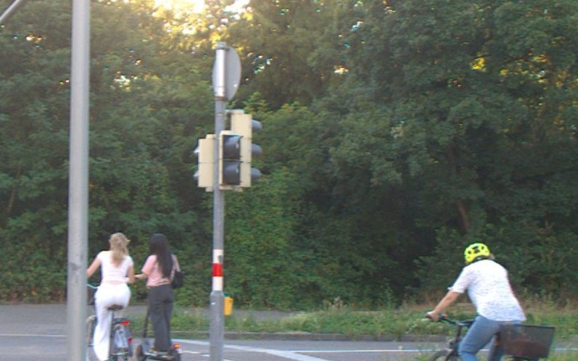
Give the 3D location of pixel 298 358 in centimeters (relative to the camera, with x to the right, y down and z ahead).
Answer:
(15, 260, 1796)

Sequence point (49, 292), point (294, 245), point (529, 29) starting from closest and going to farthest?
point (529, 29) < point (49, 292) < point (294, 245)

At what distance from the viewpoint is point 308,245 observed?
3548 centimetres

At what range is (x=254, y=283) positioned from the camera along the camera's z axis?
30854 millimetres

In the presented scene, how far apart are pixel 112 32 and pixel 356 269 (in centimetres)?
1101

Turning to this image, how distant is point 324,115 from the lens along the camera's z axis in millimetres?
32378

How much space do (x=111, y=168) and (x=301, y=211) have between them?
9.38m

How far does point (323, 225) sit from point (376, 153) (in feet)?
18.4

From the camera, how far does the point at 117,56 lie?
31.7 meters

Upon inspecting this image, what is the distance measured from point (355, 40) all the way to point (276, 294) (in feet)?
22.0

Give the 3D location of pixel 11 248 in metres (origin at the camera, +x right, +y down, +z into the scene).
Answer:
(-7.37, 1.71, 30.62)

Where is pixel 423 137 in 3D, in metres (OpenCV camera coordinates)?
(3.33, -1.01, 29.76)

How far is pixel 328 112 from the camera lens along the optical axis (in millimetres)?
34331

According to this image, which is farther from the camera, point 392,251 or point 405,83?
point 392,251

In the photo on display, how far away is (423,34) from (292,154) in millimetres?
5433

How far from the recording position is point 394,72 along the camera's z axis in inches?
1346

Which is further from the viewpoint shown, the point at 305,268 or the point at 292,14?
the point at 292,14

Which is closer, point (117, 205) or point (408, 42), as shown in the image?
point (408, 42)

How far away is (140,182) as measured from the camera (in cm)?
3130

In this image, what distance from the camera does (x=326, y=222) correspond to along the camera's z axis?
34.6m

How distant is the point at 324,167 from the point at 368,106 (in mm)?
2987

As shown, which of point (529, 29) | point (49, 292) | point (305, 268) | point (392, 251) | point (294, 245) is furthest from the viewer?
point (392, 251)

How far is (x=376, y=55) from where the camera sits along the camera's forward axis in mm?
30609
